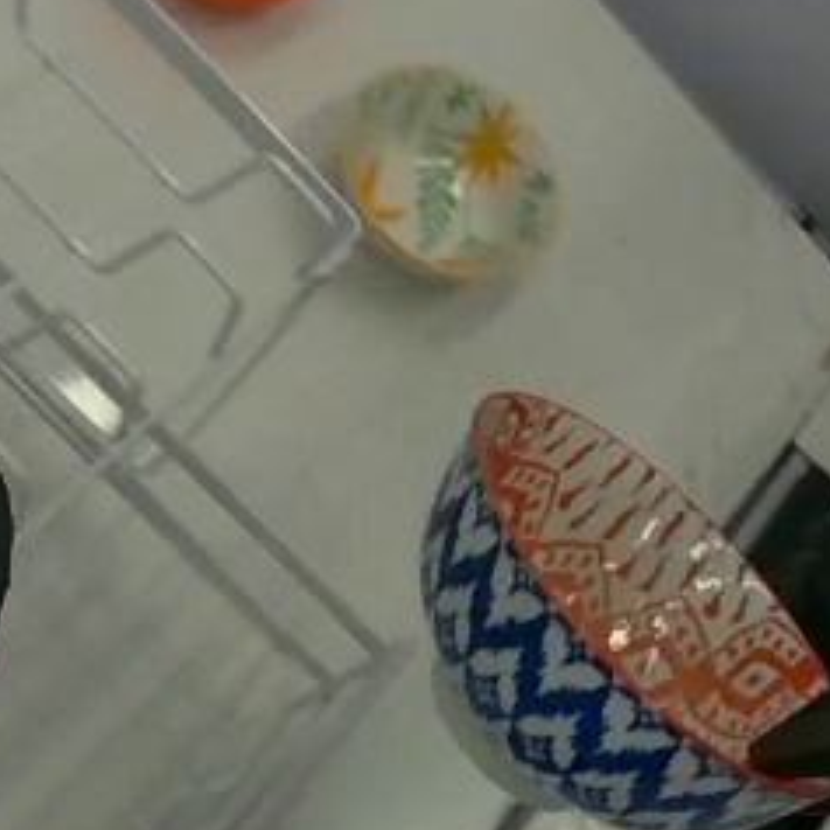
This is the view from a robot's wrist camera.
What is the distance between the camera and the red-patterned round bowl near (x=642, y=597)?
35.7 cm

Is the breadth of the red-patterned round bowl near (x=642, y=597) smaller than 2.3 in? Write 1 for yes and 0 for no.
0

